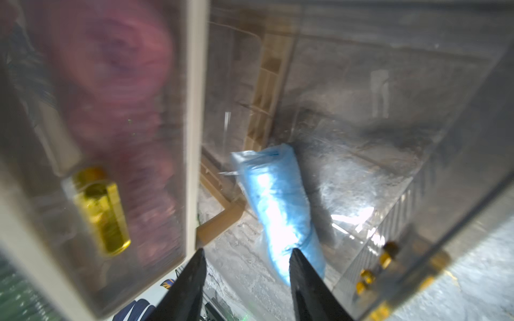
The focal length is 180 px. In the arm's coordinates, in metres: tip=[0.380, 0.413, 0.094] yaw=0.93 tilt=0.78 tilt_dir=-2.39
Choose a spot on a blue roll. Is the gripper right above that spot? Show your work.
Blue roll: pixel (268, 171)
Where the gripper would land: (294, 219)
Offset right in the image ≈ -0.019 m
Offset up in the image ≈ 0.031 m
Image right, in the arm's axes = (cos(yaw), sin(yaw)) = (cos(0.93), sin(0.93)) = (0.598, 0.802)
Image up, in the arm's axes = (-sin(yaw), cos(yaw)) = (-0.802, 0.598)
Move = offset right · image right + offset up · image up = -0.019 · (0.598, 0.802) + 0.031 · (-0.802, 0.598) = (-0.036, 0.003) m
Target = tip + move = (0.380, 0.413) + (-0.036, 0.003) = (0.344, 0.416) m
Length of the move = √((-0.036)² + 0.003²) = 0.036 m
Lined up (within 0.02 m)? 0.036 ≥ 0.02, so no
